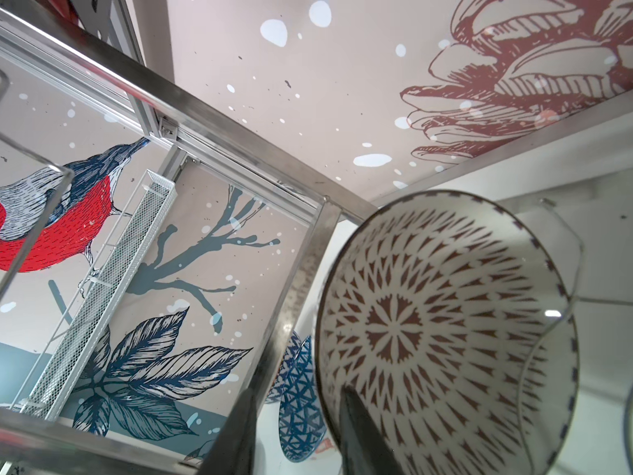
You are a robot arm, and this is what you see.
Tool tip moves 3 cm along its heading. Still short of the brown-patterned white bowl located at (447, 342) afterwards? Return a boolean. True
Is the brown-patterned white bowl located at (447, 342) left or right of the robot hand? Right.
